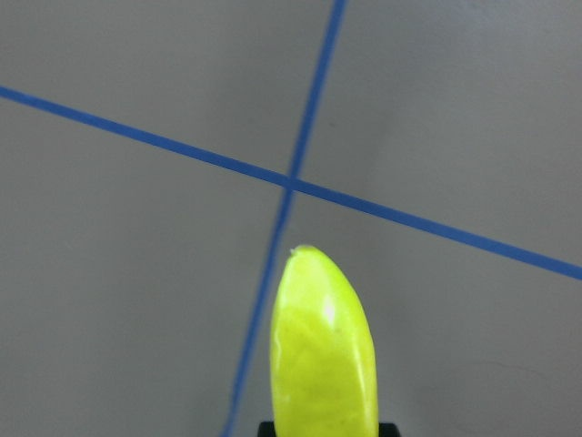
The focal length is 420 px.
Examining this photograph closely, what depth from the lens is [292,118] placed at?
13.66 inches

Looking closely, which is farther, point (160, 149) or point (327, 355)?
point (160, 149)

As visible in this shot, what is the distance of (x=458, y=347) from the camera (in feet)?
1.07

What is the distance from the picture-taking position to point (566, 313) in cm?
30.4

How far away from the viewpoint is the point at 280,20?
0.34 meters

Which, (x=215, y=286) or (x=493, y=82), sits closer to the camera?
(x=493, y=82)

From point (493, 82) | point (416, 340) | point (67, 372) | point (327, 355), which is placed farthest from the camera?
point (67, 372)

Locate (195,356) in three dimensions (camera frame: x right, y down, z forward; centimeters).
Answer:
(-8.9, 12.9, 39.0)

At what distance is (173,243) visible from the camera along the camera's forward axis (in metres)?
0.39

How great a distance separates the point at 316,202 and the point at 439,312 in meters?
0.13

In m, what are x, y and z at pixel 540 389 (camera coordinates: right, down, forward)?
(0.187, 0.129, 0.313)

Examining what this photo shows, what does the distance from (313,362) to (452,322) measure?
0.22 m

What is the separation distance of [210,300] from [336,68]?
0.746 ft

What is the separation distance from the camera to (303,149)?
346 mm

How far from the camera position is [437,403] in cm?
33.4

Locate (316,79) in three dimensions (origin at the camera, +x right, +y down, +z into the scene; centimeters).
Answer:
(2.0, -11.1, 33.9)

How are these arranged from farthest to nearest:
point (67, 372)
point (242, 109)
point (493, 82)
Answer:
point (67, 372), point (242, 109), point (493, 82)

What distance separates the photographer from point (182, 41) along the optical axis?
0.37 m

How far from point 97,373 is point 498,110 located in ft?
1.41

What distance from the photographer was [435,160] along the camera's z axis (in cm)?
32.0

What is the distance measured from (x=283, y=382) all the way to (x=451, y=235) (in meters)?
0.22

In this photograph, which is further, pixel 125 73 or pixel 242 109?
pixel 125 73

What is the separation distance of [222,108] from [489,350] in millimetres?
291
